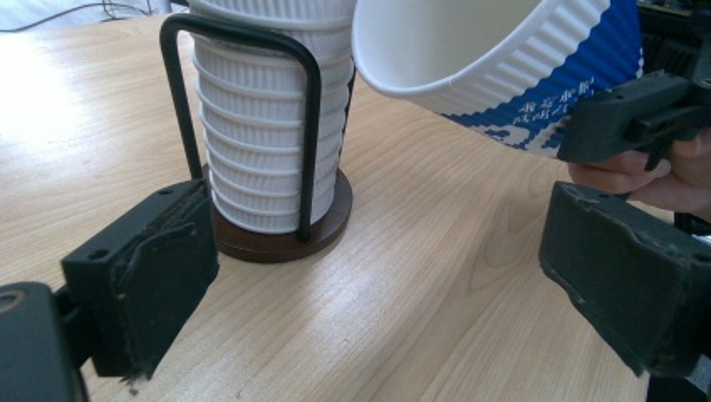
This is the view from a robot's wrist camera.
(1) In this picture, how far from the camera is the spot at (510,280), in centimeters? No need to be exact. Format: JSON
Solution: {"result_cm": 23}
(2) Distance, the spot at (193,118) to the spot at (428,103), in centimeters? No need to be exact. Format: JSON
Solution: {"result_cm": 26}
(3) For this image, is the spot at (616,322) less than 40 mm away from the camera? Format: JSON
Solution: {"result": false}
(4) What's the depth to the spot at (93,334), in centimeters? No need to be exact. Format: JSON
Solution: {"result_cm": 6}
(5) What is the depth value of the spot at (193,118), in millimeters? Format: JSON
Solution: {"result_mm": 312}
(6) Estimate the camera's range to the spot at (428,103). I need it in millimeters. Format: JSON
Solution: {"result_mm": 107}
